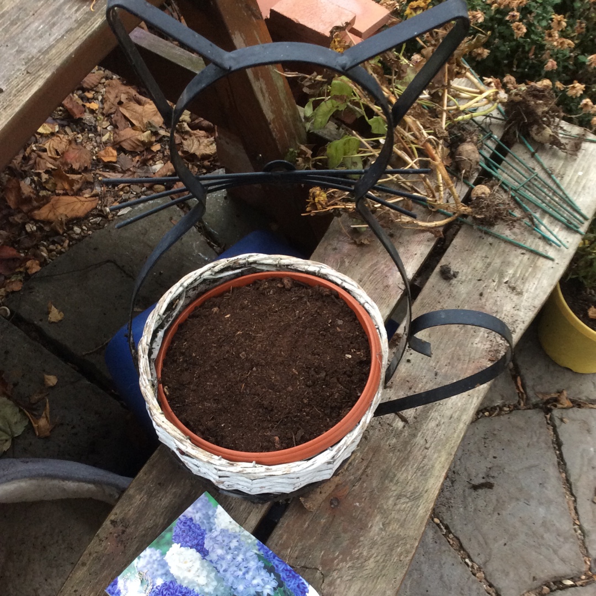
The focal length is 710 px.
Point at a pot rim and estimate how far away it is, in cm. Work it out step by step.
Location: (318, 440)
Edges: (157, 388), (380, 365)
Apparent size = √((380 - 157)² + (388 - 365)²) = 224 px
Real size ≈ 21.3 cm
Distance from the camera = focal length · real size / apparent size = 710 · 21.3 / 224 = 67.5 cm
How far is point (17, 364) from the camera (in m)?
1.106
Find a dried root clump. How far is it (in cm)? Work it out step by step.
Location: (533, 113)
Edges: (509, 75), (563, 150)
Apparent size = √((563 - 509)² + (150 - 75)²) = 92 px
Real size ≈ 12.3 cm
Distance from the camera = focal length · real size / apparent size = 710 · 12.3 / 92 = 94.9 cm
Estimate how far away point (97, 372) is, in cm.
111.6
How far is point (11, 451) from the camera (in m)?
1.024
